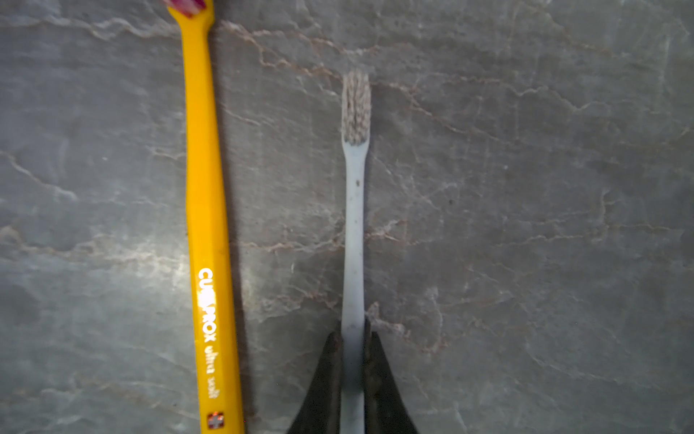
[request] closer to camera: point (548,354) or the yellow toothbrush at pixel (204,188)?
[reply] The yellow toothbrush at pixel (204,188) sits closer.
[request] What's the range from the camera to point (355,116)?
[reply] Roughly 8.6cm from the viewpoint.
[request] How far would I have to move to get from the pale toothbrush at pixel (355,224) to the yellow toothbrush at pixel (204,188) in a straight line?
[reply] About 5.2cm apart.
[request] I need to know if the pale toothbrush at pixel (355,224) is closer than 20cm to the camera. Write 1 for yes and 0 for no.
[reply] 1
